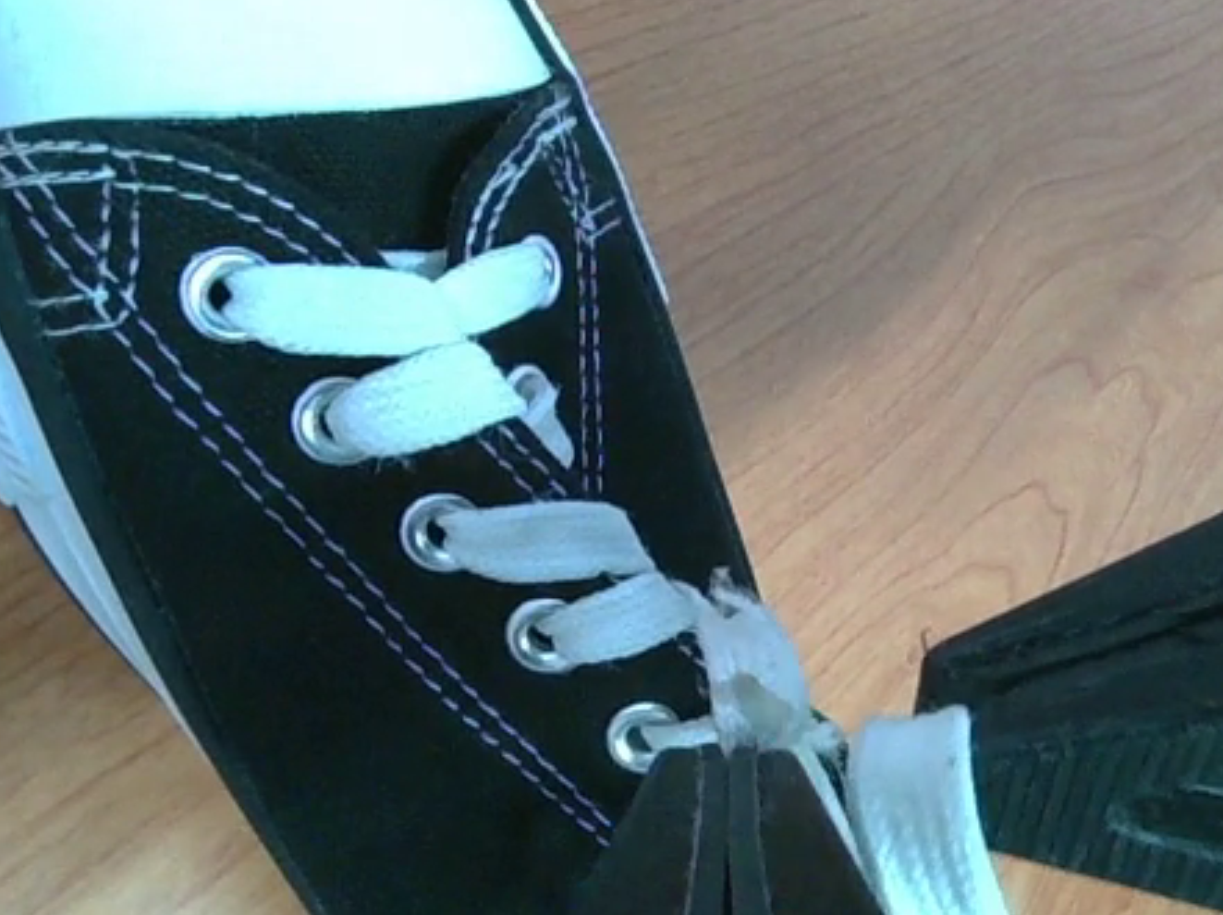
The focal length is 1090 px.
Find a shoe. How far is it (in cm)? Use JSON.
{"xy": [273, 253], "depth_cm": 11.2}
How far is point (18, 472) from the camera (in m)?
0.112
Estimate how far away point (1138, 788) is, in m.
0.090
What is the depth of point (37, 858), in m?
0.124
